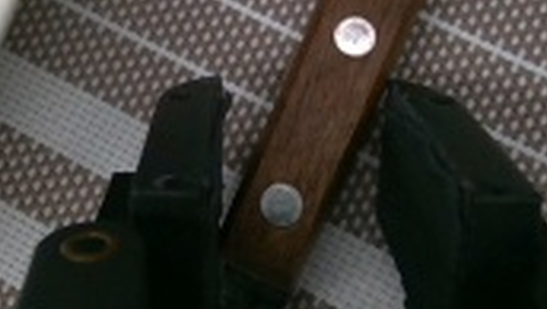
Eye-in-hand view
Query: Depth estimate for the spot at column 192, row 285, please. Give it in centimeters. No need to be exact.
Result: 7 centimeters
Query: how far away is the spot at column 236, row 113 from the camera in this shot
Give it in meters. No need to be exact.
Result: 0.12 meters
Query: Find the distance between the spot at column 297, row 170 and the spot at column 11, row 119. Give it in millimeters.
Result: 55 millimeters
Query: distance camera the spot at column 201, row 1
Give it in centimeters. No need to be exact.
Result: 12 centimeters
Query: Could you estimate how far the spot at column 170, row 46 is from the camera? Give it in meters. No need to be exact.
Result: 0.12 meters
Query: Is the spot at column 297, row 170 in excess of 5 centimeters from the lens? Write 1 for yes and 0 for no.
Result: 1
